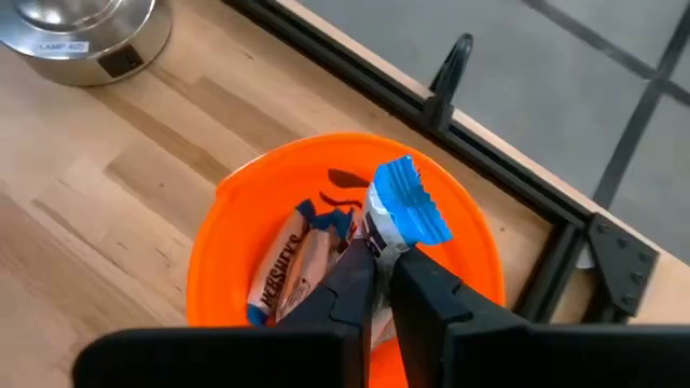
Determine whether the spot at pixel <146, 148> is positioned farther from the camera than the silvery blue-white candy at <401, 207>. Yes.
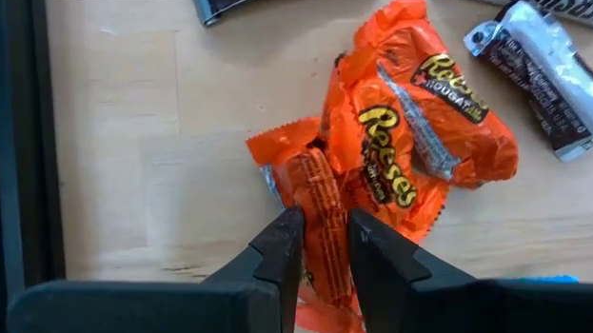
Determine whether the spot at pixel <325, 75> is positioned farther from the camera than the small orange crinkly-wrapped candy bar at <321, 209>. Yes.
